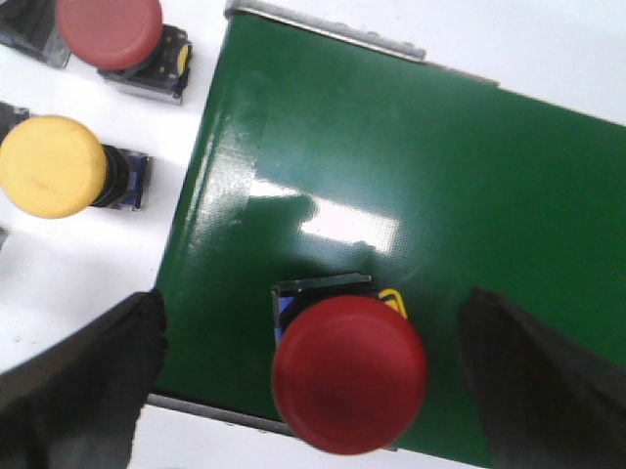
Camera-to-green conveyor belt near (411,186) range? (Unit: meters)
Approximately 0.192 metres
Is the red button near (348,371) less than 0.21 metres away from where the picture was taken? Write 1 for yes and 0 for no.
1
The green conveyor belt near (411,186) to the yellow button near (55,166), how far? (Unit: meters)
Approximately 0.134 metres
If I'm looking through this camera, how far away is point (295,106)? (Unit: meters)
Approximately 0.188 metres
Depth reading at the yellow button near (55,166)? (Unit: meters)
Approximately 0.177 metres
